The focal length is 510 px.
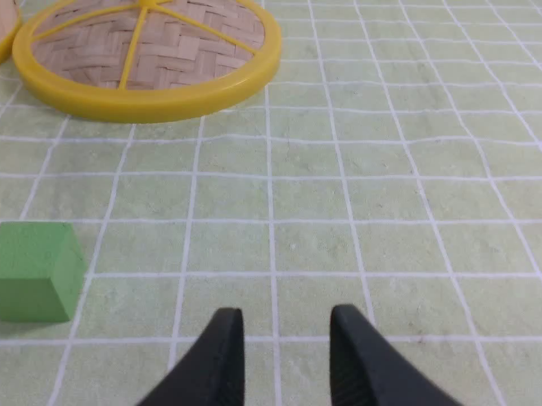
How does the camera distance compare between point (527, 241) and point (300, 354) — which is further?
point (527, 241)

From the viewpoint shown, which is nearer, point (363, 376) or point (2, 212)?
point (363, 376)

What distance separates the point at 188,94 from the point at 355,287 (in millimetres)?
197

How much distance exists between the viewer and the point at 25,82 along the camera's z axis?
39.9 centimetres

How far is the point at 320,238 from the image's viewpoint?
300 mm

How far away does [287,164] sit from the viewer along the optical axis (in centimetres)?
35.0

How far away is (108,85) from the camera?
381 mm

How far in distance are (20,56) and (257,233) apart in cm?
26.3

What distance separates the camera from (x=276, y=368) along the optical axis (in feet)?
0.777

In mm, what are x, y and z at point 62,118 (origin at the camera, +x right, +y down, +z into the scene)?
(-155, -63, 382)

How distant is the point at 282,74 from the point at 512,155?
0.194 metres

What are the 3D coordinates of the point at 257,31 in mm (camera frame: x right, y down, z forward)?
(-12, -153, 459)

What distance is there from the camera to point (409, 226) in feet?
1.016

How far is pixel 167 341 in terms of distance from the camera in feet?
0.804

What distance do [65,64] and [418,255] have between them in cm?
29.9

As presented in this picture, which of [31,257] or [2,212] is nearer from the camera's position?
[31,257]

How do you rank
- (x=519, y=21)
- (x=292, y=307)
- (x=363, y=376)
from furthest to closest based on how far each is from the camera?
(x=519, y=21), (x=292, y=307), (x=363, y=376)

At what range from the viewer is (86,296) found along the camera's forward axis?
263 mm

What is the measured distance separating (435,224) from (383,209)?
3.2 centimetres

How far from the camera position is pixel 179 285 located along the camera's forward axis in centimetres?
27.0

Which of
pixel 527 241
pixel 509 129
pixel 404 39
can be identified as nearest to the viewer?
pixel 527 241

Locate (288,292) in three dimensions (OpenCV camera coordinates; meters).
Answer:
(0.009, 0.047, 0.270)
